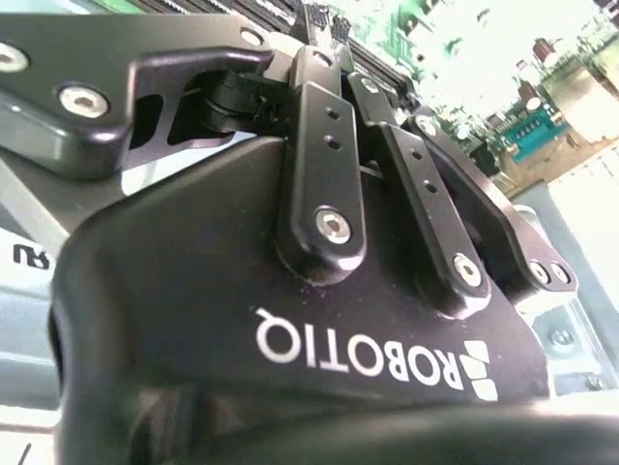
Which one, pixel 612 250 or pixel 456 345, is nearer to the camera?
pixel 456 345

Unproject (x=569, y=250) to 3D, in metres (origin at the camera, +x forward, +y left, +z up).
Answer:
(0.178, -0.123, -0.009)

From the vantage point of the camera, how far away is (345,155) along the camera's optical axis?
0.342 feet

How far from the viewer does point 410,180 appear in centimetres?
11.0

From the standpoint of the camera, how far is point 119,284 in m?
0.064

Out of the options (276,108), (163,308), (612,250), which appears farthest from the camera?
(612,250)

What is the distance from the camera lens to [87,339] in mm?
60

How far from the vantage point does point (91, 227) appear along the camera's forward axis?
69 millimetres

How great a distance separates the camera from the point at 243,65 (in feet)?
0.413

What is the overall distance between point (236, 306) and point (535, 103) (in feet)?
0.630

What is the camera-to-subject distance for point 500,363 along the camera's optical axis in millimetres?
91

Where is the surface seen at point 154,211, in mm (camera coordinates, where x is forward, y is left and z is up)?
(75, 30, 4)

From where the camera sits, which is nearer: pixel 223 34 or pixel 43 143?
pixel 43 143

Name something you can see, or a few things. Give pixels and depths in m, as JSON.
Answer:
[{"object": "motherboard", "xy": [542, 126], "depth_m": 0.195}]

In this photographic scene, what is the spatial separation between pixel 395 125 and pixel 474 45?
66 millimetres

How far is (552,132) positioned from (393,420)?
19.0 cm

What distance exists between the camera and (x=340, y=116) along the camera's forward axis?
0.117 metres

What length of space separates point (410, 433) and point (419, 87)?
0.166 metres
